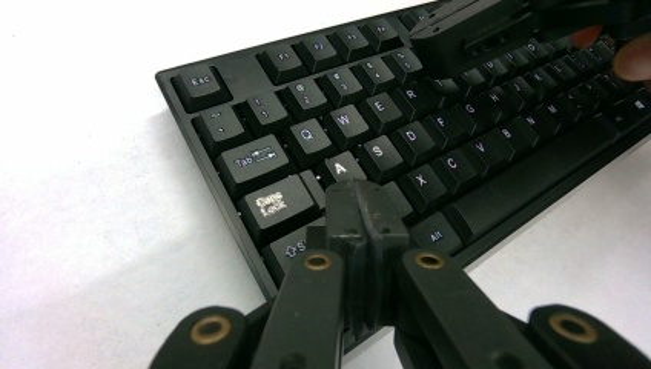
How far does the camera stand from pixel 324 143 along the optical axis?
0.436 ft

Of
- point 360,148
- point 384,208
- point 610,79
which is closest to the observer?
point 384,208

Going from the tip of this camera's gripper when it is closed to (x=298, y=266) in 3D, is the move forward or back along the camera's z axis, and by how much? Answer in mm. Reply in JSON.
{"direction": "back", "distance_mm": 46}

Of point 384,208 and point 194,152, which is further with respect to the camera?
point 194,152

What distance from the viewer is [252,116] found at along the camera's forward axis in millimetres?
133

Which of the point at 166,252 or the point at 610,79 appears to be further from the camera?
the point at 610,79

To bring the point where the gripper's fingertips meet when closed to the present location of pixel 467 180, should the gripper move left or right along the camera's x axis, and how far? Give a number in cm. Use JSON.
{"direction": "right", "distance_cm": 5.0}

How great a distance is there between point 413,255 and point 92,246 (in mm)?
113

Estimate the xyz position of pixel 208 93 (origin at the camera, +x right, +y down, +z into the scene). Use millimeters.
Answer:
(-47, -36, 132)

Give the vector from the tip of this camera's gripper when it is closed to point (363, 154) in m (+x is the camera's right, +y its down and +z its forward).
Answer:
(0.006, -0.020, 0.023)

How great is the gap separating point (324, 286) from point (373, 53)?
0.137 meters

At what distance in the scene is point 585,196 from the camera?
0.176 meters

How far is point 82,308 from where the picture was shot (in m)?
0.109

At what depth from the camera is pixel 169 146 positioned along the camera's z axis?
14.2cm

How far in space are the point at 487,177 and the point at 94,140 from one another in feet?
0.555

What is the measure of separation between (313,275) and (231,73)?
4.29 inches

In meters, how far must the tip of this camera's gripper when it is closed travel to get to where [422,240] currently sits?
0.032

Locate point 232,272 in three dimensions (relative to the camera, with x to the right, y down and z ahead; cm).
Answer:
(-3.5, 3.3, 12.4)

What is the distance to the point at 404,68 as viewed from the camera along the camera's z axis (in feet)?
0.523

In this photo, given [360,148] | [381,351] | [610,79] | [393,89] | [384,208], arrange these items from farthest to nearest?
[610,79]
[393,89]
[360,148]
[381,351]
[384,208]

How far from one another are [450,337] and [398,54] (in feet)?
0.474

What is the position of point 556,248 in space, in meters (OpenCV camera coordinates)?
(0.110, 0.030, 0.158)

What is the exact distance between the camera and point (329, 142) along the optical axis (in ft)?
0.438

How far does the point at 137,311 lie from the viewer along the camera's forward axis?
4.40 inches

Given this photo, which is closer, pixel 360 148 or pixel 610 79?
pixel 360 148

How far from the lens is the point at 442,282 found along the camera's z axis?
0.204ft

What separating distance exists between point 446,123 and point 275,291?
10.4 centimetres
